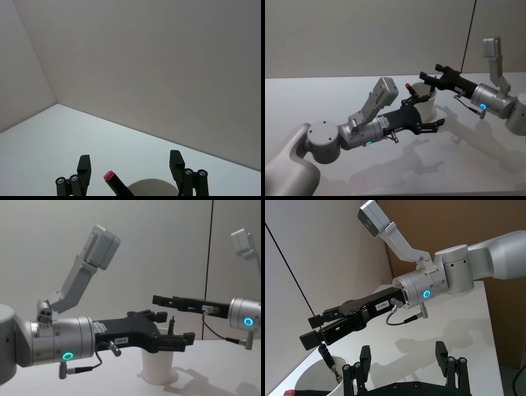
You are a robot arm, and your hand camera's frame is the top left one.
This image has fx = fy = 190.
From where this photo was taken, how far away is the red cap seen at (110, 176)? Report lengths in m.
~0.23 m.
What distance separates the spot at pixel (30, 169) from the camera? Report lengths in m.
~0.51 m.
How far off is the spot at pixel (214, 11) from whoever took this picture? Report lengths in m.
~0.29 m.
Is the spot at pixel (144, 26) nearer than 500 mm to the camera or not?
Yes.
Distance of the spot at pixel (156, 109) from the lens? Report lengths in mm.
~481 mm.
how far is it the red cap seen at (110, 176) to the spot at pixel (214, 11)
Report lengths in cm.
~27 cm.
